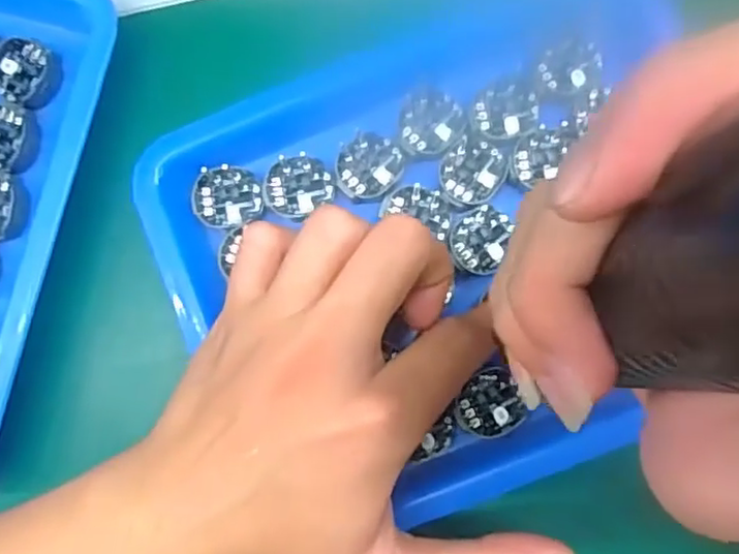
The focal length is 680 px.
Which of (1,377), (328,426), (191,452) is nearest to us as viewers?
(328,426)

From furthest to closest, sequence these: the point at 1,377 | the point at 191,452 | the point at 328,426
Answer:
the point at 1,377
the point at 191,452
the point at 328,426

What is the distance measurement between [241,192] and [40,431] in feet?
0.433

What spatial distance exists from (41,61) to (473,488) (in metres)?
0.252

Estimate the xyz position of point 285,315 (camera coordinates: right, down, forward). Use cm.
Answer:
(-2.6, 1.2, 21.4)

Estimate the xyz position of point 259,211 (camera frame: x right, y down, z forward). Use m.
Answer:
(-0.045, -0.027, 0.280)

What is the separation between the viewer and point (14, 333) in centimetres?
27.1

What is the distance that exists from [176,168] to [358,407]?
0.134 metres

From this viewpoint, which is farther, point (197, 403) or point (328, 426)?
point (197, 403)

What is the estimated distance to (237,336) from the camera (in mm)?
223

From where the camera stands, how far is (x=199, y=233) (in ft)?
0.904

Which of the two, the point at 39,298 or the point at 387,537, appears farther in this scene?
the point at 39,298

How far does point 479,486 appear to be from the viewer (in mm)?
256

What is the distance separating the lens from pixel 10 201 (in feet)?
0.941

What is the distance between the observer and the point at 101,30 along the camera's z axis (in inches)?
10.78

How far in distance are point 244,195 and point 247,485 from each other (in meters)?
0.124

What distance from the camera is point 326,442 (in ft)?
0.640

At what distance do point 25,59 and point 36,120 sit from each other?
25 mm

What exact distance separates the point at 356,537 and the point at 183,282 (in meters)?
0.119

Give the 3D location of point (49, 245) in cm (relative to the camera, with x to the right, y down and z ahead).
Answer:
(-12.9, -1.3, 27.3)

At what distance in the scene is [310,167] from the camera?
0.279 m

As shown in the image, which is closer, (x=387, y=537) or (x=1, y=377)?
(x=387, y=537)

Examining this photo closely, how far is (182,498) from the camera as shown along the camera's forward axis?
0.211m
